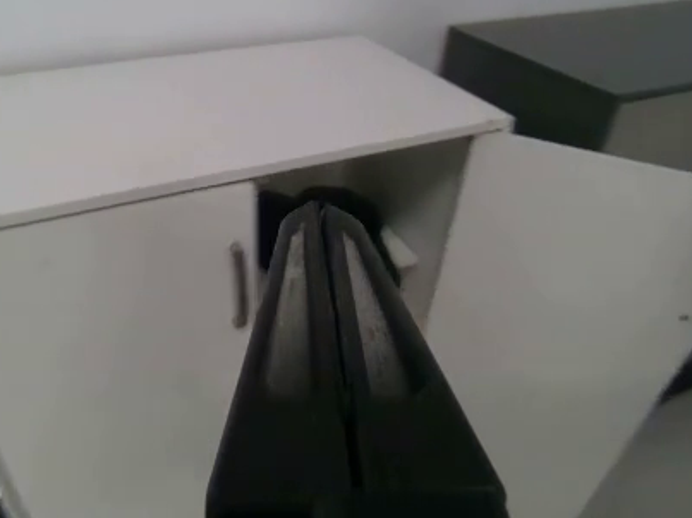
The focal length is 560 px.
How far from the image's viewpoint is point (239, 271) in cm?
38.2

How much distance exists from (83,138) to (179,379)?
191 mm

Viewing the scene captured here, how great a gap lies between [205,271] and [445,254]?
24.6 centimetres

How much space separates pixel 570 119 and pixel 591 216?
0.466 ft

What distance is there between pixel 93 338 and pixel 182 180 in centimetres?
12.3

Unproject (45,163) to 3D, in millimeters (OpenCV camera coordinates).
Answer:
(-179, -57, 313)

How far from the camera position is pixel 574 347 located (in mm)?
556

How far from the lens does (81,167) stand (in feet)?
1.033

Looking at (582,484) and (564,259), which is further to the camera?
(582,484)

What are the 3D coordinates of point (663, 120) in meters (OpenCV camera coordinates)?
(0.303, -0.134, 0.577)

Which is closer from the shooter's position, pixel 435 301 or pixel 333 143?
pixel 333 143

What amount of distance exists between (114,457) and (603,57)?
0.611 metres

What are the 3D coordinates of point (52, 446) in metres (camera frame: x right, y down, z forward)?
(-0.213, 0.137, 0.385)

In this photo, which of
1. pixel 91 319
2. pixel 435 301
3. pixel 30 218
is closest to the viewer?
pixel 30 218

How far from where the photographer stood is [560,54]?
0.609 m

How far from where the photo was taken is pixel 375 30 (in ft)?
2.068

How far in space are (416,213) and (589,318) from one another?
18.4cm

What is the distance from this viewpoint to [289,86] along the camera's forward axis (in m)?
0.445

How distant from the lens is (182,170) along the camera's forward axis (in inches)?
12.88

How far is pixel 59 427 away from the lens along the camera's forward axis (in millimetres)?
378

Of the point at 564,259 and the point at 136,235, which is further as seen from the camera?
the point at 564,259

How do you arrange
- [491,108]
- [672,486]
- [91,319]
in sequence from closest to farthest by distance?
[91,319], [491,108], [672,486]

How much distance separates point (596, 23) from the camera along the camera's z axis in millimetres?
733
